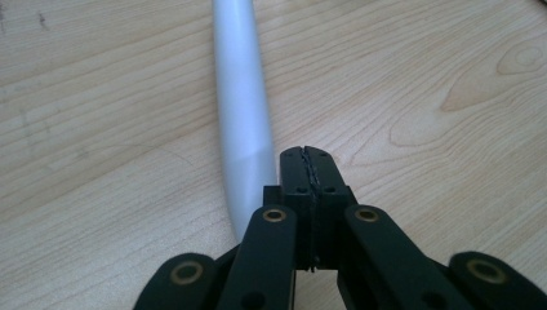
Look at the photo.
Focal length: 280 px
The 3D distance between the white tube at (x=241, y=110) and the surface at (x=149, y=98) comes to six centimetres.
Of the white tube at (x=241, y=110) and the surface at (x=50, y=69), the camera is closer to the white tube at (x=241, y=110).
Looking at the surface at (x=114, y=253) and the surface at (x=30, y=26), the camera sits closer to the surface at (x=114, y=253).
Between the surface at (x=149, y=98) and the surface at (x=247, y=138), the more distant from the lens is the surface at (x=149, y=98).
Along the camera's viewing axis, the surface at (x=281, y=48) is eighteen centimetres out.
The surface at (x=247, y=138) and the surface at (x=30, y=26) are sixteen centimetres apart.
